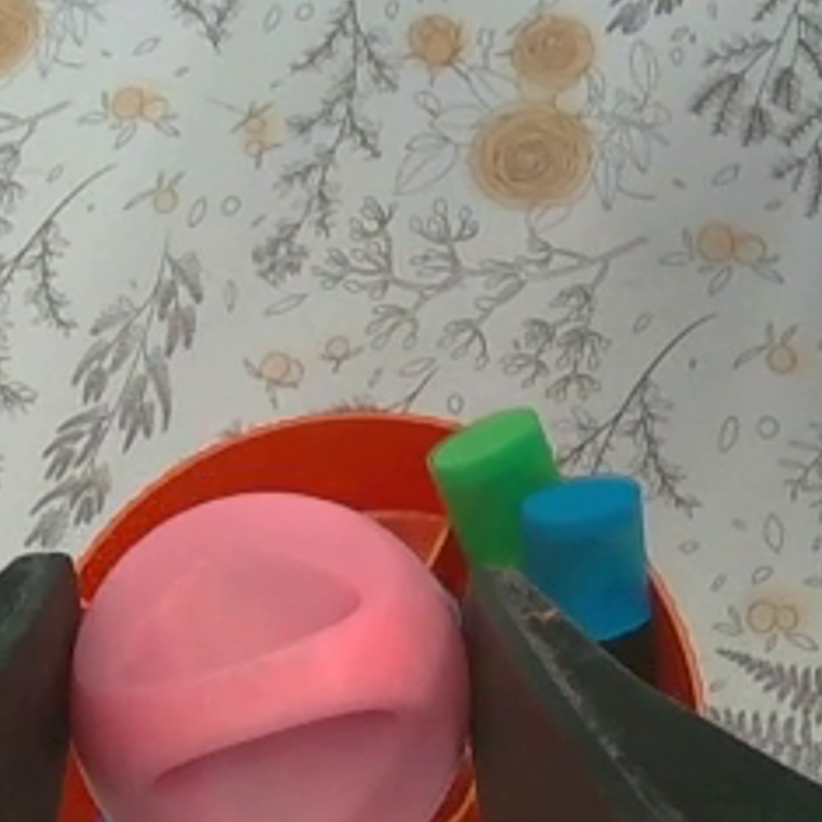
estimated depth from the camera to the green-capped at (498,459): 11.4 inches.
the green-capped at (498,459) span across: 1.0 inches.
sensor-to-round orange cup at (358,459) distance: 13.0 inches.
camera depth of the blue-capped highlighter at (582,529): 10.9 inches.
